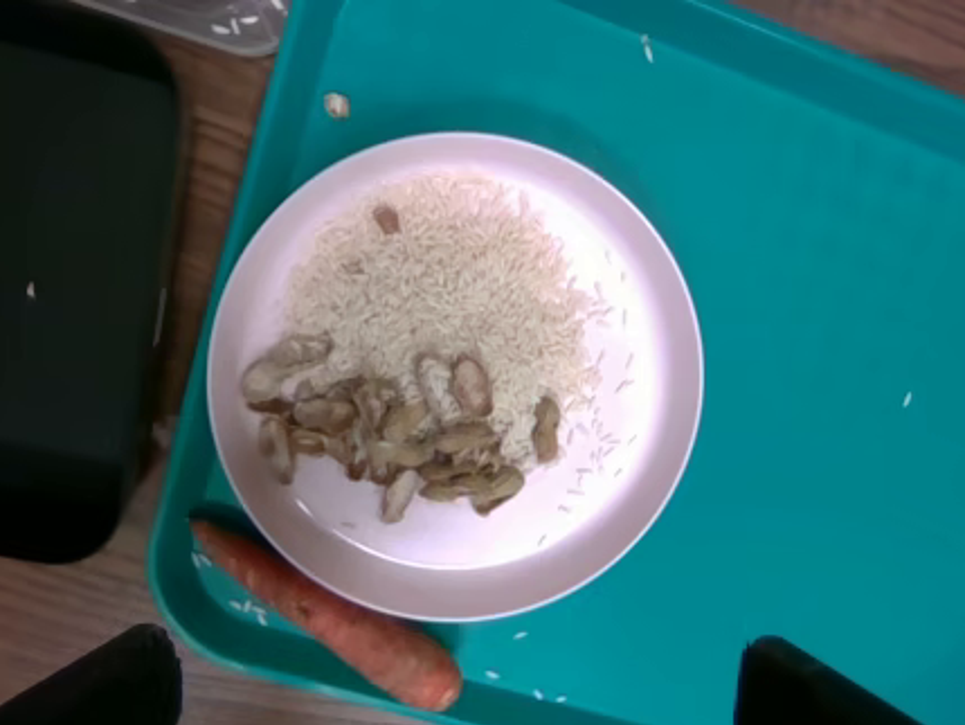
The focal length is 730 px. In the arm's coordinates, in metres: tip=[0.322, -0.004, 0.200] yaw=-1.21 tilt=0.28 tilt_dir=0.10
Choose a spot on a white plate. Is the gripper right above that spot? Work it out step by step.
White plate: at (451, 566)
Where the gripper would land: (422, 406)
Offset right in the image ≈ 0.013 m
Offset up in the image ≈ -0.071 m
Image right, in the arm's axes = (cos(yaw), sin(yaw)) = (cos(-1.21), sin(-1.21)) = (0.353, -0.936)
Image up, in the arm's axes = (-sin(yaw), cos(yaw)) = (0.936, 0.353)
Move = offset right · image right + offset up · image up = 0.013 · (0.353, -0.936) + (-0.071) · (0.936, 0.353) = (-0.062, -0.037) m
Target = tip + move = (0.322, -0.004) + (-0.062, -0.037) = (0.260, -0.041) m
Distance to move = √((-0.062)² + (-0.037)²) = 0.072 m
Lined up (within 0.02 m)? 0.072 ≥ 0.02, so no
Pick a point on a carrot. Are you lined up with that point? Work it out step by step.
Carrot: at (397, 656)
Where the gripper would land: (422, 406)
Offset right in the image ≈ -0.009 m
Offset up in the image ≈ -0.101 m
Image right, in the arm's axes = (cos(yaw), sin(yaw)) = (cos(-1.21), sin(-1.21)) = (0.353, -0.936)
Image up, in the arm's axes = (-sin(yaw), cos(yaw)) = (0.936, 0.353)
Move = offset right · image right + offset up · image up = -0.009 · (0.353, -0.936) + (-0.101) · (0.936, 0.353) = (-0.098, -0.027) m
Target = tip + move = (0.322, -0.004) + (-0.098, -0.027) = (0.224, -0.031) m
Distance to move = √((-0.098)² + (-0.027)²) = 0.102 m
Lined up (within 0.02 m)? 0.102 ≥ 0.02, so no
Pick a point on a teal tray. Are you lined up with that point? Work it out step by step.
Teal tray: at (916, 521)
Where the gripper would land: (422, 406)
Offset right in the image ≈ 0.219 m
Offset up in the image ≈ -0.056 m
Image right, in the arm's axes = (cos(yaw), sin(yaw)) = (cos(-1.21), sin(-1.21)) = (0.353, -0.936)
Image up, in the arm's axes = (-sin(yaw), cos(yaw)) = (0.936, 0.353)
Move = offset right · image right + offset up · image up = 0.219 · (0.353, -0.936) + (-0.056) · (0.936, 0.353) = (0.025, -0.225) m
Target = tip + move = (0.322, -0.004) + (0.025, -0.225) = (0.347, -0.229) m
Distance to move = √(0.025² + (-0.225)²) = 0.226 m
Lined up (within 0.02 m)? 0.226 ≥ 0.02, so no
